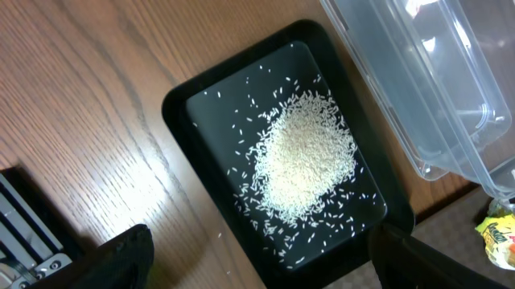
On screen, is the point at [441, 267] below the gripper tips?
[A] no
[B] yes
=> [B]
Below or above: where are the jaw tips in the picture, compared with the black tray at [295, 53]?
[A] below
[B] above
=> [A]
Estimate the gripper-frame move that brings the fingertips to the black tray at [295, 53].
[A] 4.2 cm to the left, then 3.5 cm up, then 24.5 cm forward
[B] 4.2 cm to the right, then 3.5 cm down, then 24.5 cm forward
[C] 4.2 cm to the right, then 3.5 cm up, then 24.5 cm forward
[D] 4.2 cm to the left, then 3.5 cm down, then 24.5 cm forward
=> [C]
